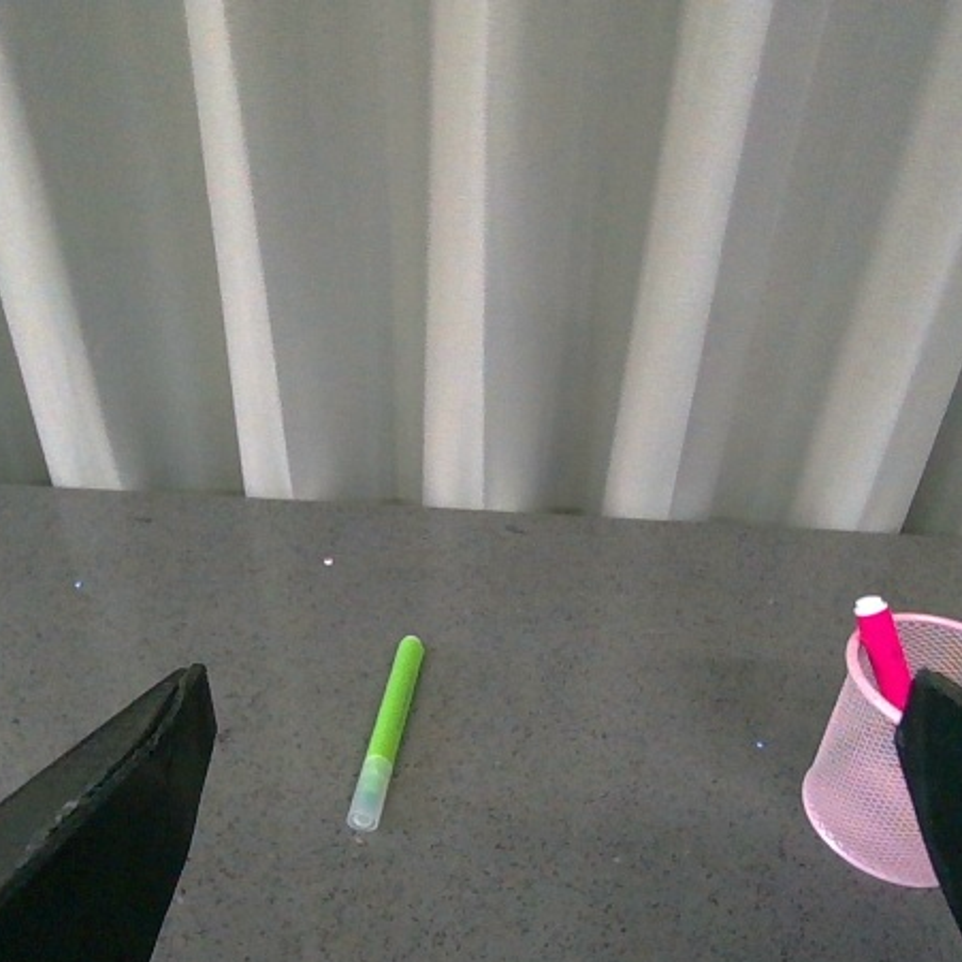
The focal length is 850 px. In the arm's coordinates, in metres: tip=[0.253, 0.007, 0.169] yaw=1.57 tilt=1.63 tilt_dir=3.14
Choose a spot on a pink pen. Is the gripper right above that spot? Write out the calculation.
Pink pen: pixel (882, 640)
Where the gripper would land: below the image
Gap right in the image ≈ 0.169 m
Gap up in the image ≈ 0.215 m
Image right, in the arm's axes = (cos(yaw), sin(yaw)) = (cos(1.57), sin(1.57)) = (0.001, 1.000)
Image up, in the arm's axes = (-sin(yaw), cos(yaw)) = (-1.000, 0.001)
Move = gap right × image right + gap up × image up = 0.169 × (0.001, 1.000) + 0.215 × (-1.000, 0.001) = (-0.215, 0.169) m
Target = tip + move = (0.253, 0.007) + (-0.215, 0.169) = (0.038, 0.176) m
Distance to move = √((-0.215)² + 0.169²) = 0.273 m
Lined up (within 0.02 m)? 0.273 ≥ 0.02, so no
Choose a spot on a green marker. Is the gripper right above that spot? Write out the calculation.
Green marker: pixel (370, 798)
Where the gripper would land: below the image
Gap right in the image ≈ -0.051 m
Gap up in the image ≈ 0.236 m
Image right, in the arm's axes = (cos(yaw), sin(yaw)) = (cos(1.57), sin(1.57)) = (0.001, 1.000)
Image up, in the arm's axes = (-sin(yaw), cos(yaw)) = (-1.000, 0.001)
Move = gap right × image right + gap up × image up = -0.051 × (0.001, 1.000) + 0.236 × (-1.000, 0.001) = (-0.236, -0.051) m
Target = tip + move = (0.253, 0.007) + (-0.236, -0.051) = (0.017, -0.044) m
Distance to move = √((-0.236)² + (-0.051)²) = 0.241 m
Lined up (within 0.02 m)? 0.241 ≥ 0.02, so no
